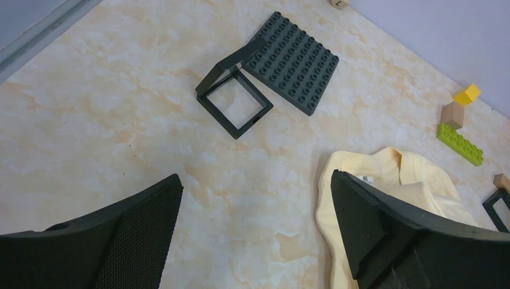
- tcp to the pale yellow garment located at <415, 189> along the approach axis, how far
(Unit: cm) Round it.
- Approximately 6 centimetres
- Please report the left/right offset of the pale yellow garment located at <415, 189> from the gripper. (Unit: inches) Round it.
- 7 inches right
